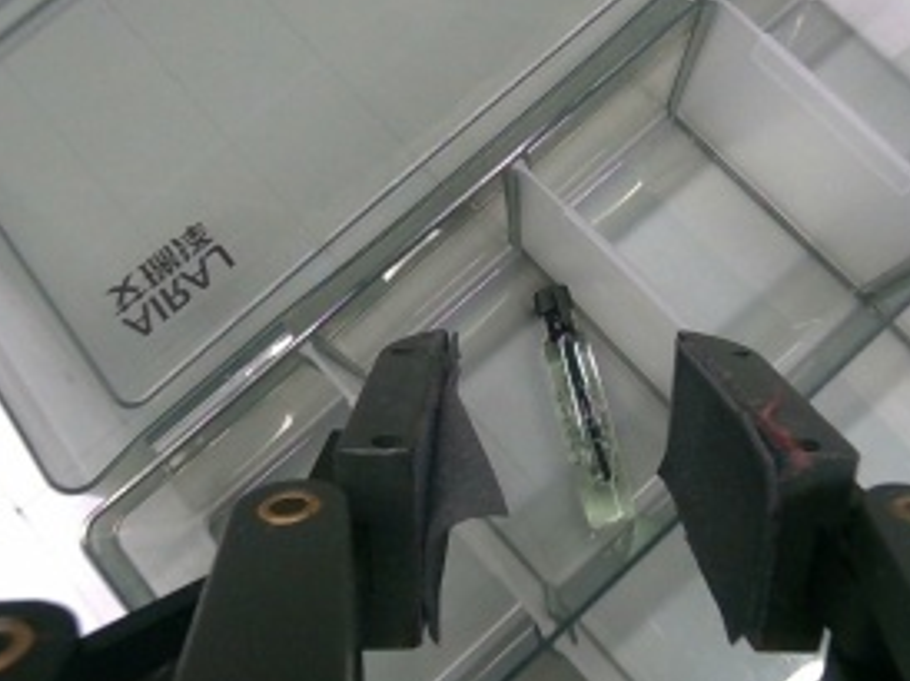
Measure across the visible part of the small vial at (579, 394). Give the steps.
Real span ≈ 5.1 cm
Opposite edges: (552, 286), (611, 521)
Span in pixels = √((611 - 552)² + (521 - 286)²) = 242 px
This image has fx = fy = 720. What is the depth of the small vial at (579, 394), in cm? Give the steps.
Depth = focal length × real span / span in pixels = 720 × 5.1 / 242 = 15.2 cm
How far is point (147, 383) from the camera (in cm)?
14.4
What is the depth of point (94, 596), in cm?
15.7
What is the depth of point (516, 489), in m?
0.15
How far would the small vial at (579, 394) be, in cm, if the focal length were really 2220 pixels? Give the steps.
Depth = focal length × real span / span in pixels = 2220 × 5.1 / 242 = 46.8 cm
